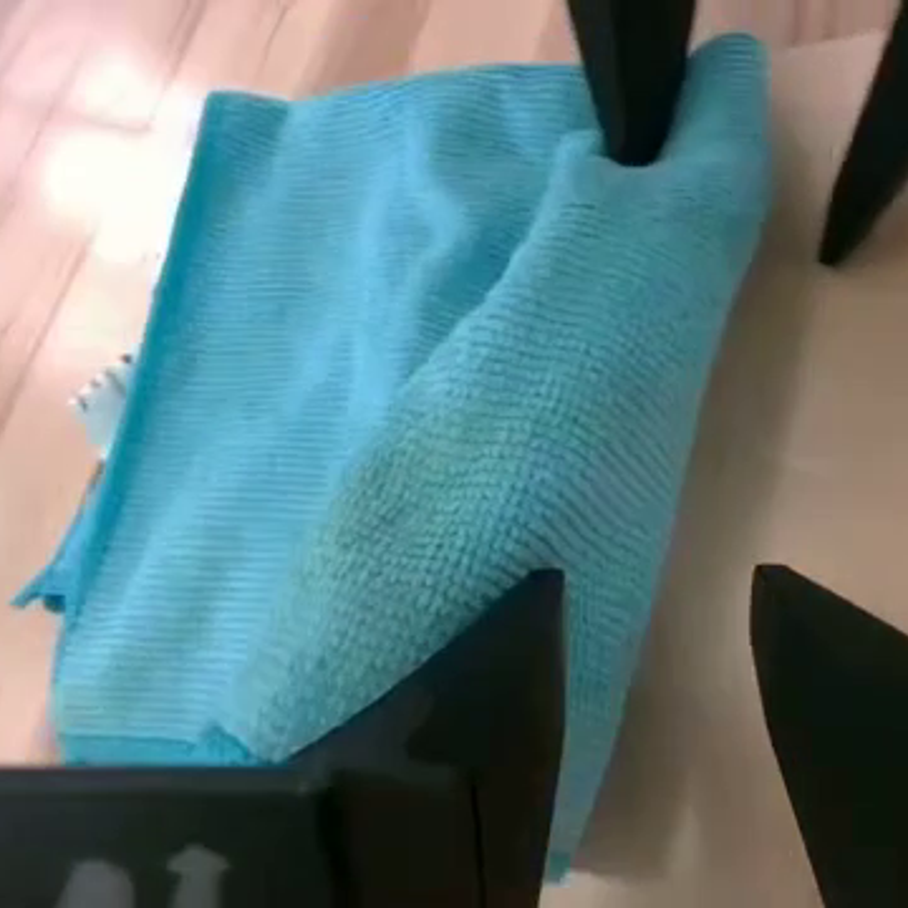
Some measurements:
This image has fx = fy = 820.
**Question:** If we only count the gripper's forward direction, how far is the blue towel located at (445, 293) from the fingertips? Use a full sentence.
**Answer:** Counting only the direction the gripper points, the blue towel located at (445, 293) is ahead of the jaw tips by 0.060 m.

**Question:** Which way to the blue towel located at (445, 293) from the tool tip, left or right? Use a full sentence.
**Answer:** With respect to the fingers, the blue towel located at (445, 293) is located on the left.

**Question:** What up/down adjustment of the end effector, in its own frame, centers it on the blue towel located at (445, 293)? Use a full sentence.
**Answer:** The gripper's vertical error to the blue towel located at (445, 293), expressed in its own frame, is 0.032 m up.

